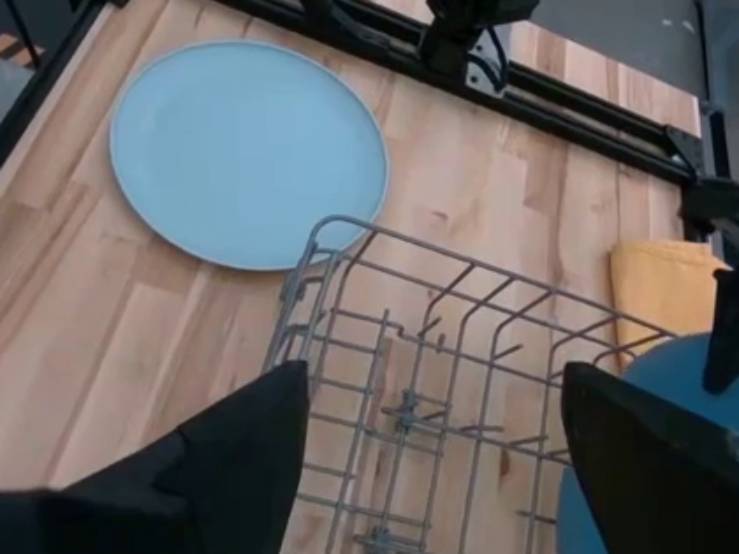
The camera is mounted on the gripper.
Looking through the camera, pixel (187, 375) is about 468 mm away.
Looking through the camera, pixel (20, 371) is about 435 mm away.
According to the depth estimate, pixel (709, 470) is 64 mm from the camera.
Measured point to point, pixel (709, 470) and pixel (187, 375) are 449 mm apart.
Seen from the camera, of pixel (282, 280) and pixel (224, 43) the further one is pixel (224, 43).
